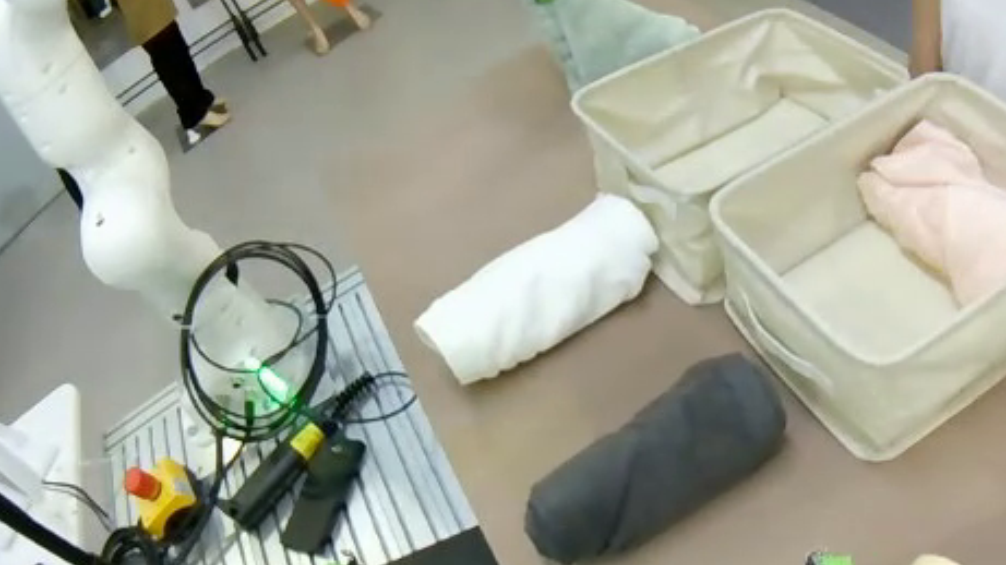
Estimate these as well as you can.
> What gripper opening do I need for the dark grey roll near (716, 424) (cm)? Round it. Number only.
8
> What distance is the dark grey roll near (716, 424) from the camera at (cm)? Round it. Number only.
58
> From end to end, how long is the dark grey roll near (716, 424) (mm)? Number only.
213
